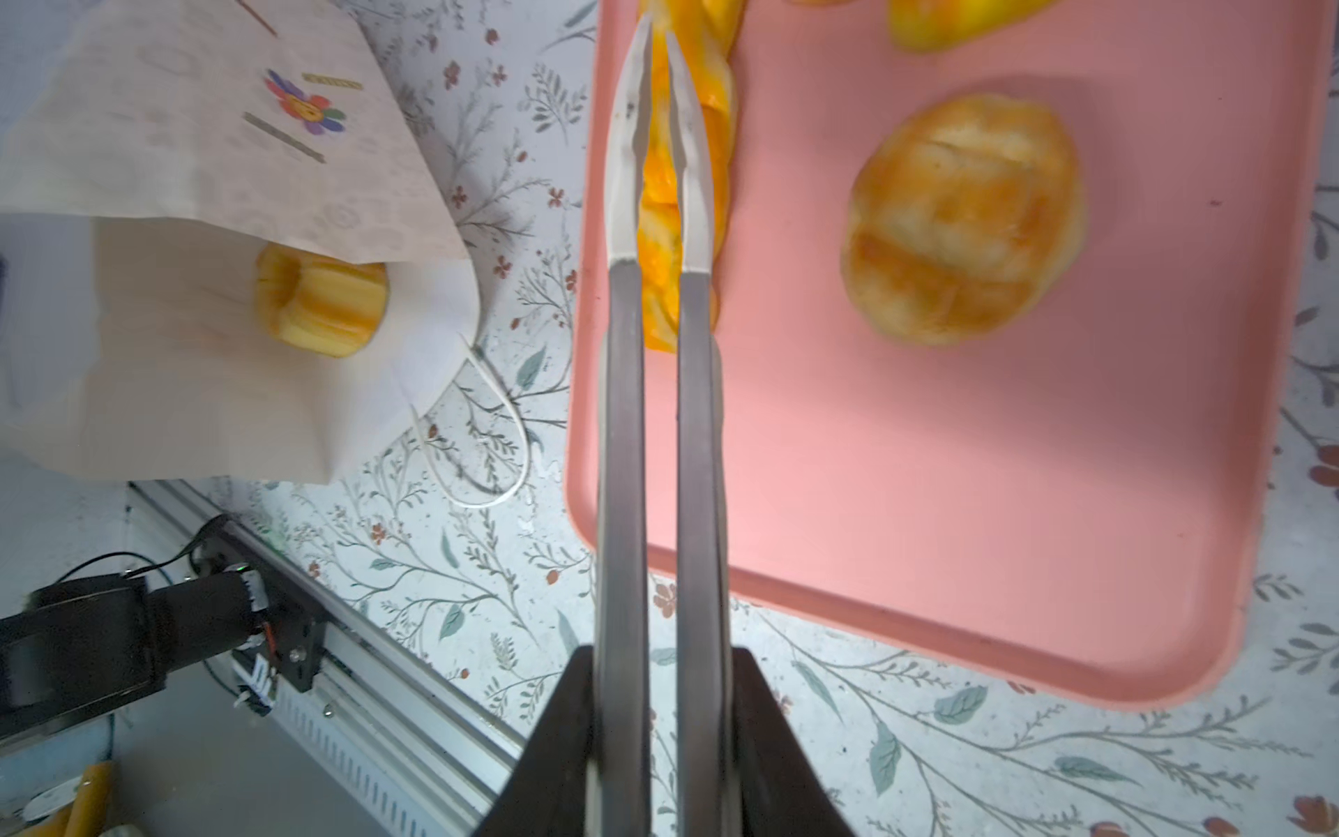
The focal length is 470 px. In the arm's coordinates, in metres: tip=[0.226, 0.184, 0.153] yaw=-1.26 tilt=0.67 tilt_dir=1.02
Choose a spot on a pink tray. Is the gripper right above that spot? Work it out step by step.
Pink tray: at (997, 503)
Spot straight below the gripper: (797, 530)
Gap right in the picture ≈ 0.078 m
Gap up in the picture ≈ 0.017 m
Picture right, in the arm's axes = (cos(yaw), sin(yaw)) = (cos(-1.26), sin(-1.26)) = (0.306, -0.952)
Picture up, in the arm's axes = (-sin(yaw), cos(yaw)) = (0.952, 0.306)
Move = gap right · picture right + gap up · picture up = 0.078 · (0.306, -0.952) + 0.017 · (0.952, 0.306) = (0.040, -0.069) m
Goal = tip + move = (0.226, 0.184) + (0.040, -0.069) = (0.266, 0.115) m
Distance to move = √(0.040² + (-0.069)²) = 0.080 m
Lined up (within 0.02 m)? 0.080 ≥ 0.02, so no
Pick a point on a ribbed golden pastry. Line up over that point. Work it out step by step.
Ribbed golden pastry: at (969, 207)
Spot straight below the gripper: (797, 530)
Gap right in the picture ≈ 0.064 m
Gap up in the picture ≈ 0.111 m
Picture right, in the arm's axes = (cos(yaw), sin(yaw)) = (cos(-1.26), sin(-1.26)) = (0.306, -0.952)
Picture up, in the arm's axes = (-sin(yaw), cos(yaw)) = (0.952, 0.306)
Move = gap right · picture right + gap up · picture up = 0.064 · (0.306, -0.952) + 0.111 · (0.952, 0.306) = (0.125, -0.027) m
Goal = tip + move = (0.226, 0.184) + (0.125, -0.027) = (0.351, 0.157) m
Distance to move = √(0.125² + (-0.027)²) = 0.128 m
Lined up to begin with (within 0.02 m)? 0.128 ≥ 0.02, so no
